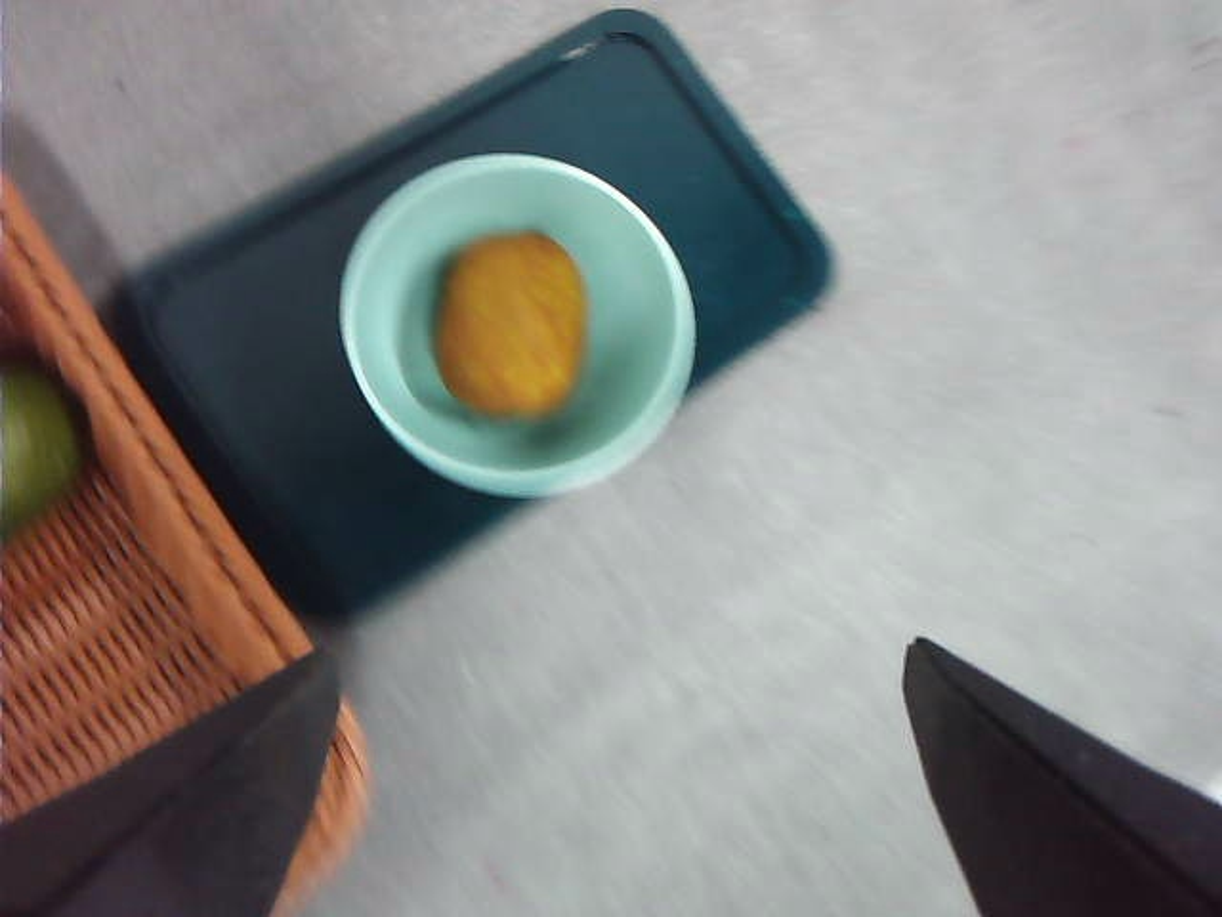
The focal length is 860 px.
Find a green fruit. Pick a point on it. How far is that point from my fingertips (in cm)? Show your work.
Where the fingertips would meet: at (632, 668), depth ≈ 12.3 cm
Green fruit: at (41, 447), depth ≈ 28.7 cm
Forward = object depth - fingertip depth = 28.7 - 12.3 = 16.4 cm
Right of the fingertips ≈ -19.4 cm
Down from the fingertips ≈ -3.4 cm
Total distance = √(forward² + right² + down²) = √(16.4² + (-19.4)² + (-3.4)²) = 25.6 cm
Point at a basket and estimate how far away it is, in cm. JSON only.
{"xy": [142, 616], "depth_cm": 31.9}
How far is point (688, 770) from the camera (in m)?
0.338
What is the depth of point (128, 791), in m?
0.085
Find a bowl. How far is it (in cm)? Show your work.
Pixel: (631, 390)
Edges: (389, 196), (643, 450)
Size in the image = √((643 - 389)² + (450 - 196)²) = 359 px
Real size ≈ 12.9 cm
Depth = focal length · real size / size in the image = 860 · 12.9 / 359 = 30.9 cm
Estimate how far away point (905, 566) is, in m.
0.365
